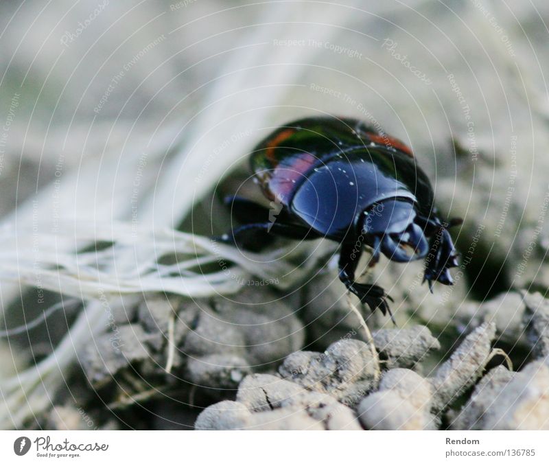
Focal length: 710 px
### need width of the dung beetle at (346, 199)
0.9 centimeters

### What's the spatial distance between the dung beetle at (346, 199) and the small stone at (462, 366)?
1.1 centimeters

